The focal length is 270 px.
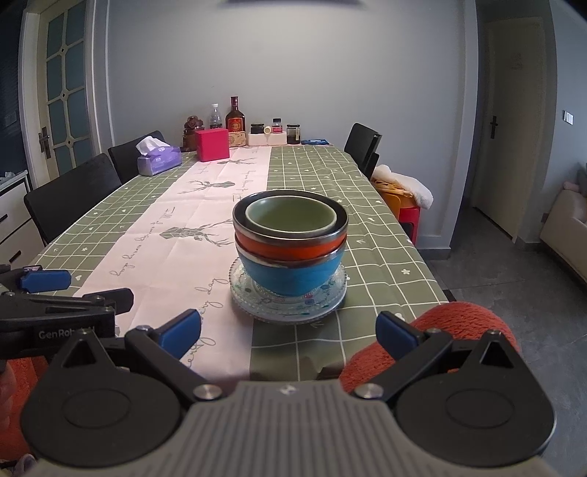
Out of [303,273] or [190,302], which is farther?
[190,302]

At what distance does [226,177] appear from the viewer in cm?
81.4

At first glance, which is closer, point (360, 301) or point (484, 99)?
point (360, 301)

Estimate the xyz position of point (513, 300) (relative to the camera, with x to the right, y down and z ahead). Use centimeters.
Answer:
(143.7, 34.3, 130.4)

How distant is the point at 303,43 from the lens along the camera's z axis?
109.3cm

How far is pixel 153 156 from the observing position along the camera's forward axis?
865 mm

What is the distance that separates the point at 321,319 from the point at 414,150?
4.637 ft

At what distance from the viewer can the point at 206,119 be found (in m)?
1.276

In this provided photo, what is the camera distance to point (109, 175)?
0.777 meters

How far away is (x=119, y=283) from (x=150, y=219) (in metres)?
0.228

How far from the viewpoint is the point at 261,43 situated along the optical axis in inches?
42.87

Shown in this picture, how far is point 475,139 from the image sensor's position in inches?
89.32

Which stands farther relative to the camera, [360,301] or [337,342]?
[360,301]

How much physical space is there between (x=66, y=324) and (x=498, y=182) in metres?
3.094

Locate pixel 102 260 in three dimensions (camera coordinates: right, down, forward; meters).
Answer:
(-0.340, 0.025, 0.419)

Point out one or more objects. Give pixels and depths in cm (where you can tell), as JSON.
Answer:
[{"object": "patterned glass plate", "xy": [288, 305]}, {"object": "green bowl", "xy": [291, 216], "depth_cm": 32.6}, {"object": "orange bowl", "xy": [290, 249], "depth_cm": 26.1}, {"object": "blue bowl", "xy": [292, 273], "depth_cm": 27.4}]

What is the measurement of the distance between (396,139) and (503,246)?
59.71 inches

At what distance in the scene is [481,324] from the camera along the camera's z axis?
0.163m
